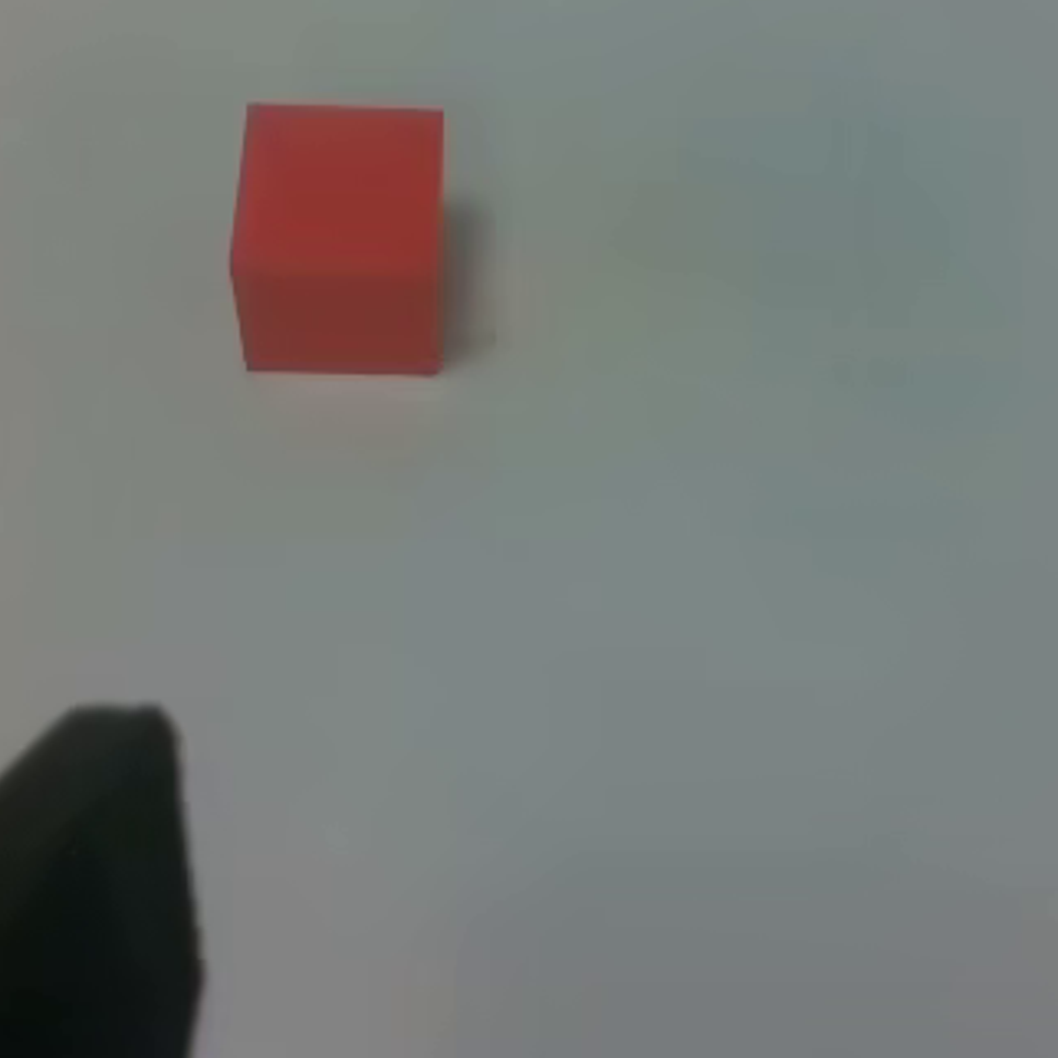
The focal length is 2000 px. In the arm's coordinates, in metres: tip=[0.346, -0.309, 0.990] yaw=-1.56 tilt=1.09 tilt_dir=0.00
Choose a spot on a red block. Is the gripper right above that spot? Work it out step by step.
Red block: pixel (333, 257)
Spot straight below the gripper: below the picture
Error right in the picture ≈ -0.044 m
Error up in the picture ≈ 0.196 m
Picture right, in the arm's axes = (cos(yaw), sin(yaw)) = (cos(-1.56), sin(-1.56)) = (0.011, -1.000)
Picture up, in the arm's axes = (-sin(yaw), cos(yaw)) = (1.000, 0.011)
Move = error right · picture right + error up · picture up = -0.044 · (0.011, -1.000) + 0.196 · (1.000, 0.011) = (0.196, 0.046) m
Goal = tip + move = (0.346, -0.309) + (0.196, 0.046) = (0.542, -0.263) m
Distance to move = √(0.196² + 0.046²) = 0.201 m
Lined up (within 0.02 m)? 0.201 ≥ 0.02, so no
